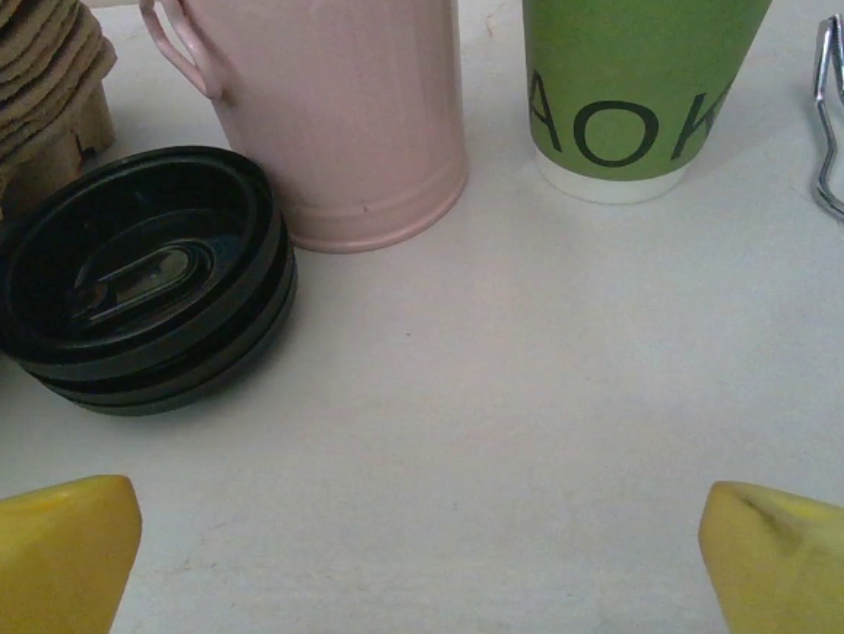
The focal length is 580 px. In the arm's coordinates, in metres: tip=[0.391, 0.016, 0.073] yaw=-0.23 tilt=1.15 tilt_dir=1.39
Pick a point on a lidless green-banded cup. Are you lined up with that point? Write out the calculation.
Lidless green-banded cup: at (641, 35)
Spot straight below the gripper: (444, 594)
Error right in the picture ≈ 0.064 m
Error up in the picture ≈ 0.127 m
Picture right, in the arm's axes = (cos(yaw), sin(yaw)) = (cos(-0.23), sin(-0.23)) = (0.974, -0.228)
Picture up, in the arm's axes = (-sin(yaw), cos(yaw)) = (0.228, 0.974)
Move = error right × picture right + error up × picture up = 0.064 × (0.974, -0.228) + 0.127 × (0.228, 0.974) = (0.091, 0.109) m
Goal = tip + move = (0.391, 0.016) + (0.091, 0.109) = (0.482, 0.125) m
Length of the move = √(0.091² + 0.109²) = 0.142 m
Lined up (within 0.02 m)? 0.142 ≥ 0.02, so no
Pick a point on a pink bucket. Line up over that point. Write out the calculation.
Pink bucket: at (323, 53)
Spot straight below the gripper: (444, 594)
Error right in the picture ≈ -0.026 m
Error up in the picture ≈ 0.119 m
Picture right, in the arm's axes = (cos(yaw), sin(yaw)) = (cos(-0.23), sin(-0.23)) = (0.974, -0.228)
Picture up, in the arm's axes = (-sin(yaw), cos(yaw)) = (0.228, 0.974)
Move = error right × picture right + error up × picture up = -0.026 × (0.974, -0.228) + 0.119 × (0.228, 0.974) = (0.002, 0.122) m
Goal = tip + move = (0.391, 0.016) + (0.002, 0.122) = (0.393, 0.138) m
Length of the move = √(0.002² + 0.122²) = 0.122 m
Lined up before the move (within 0.02 m)? 0.122 ≥ 0.02, so no
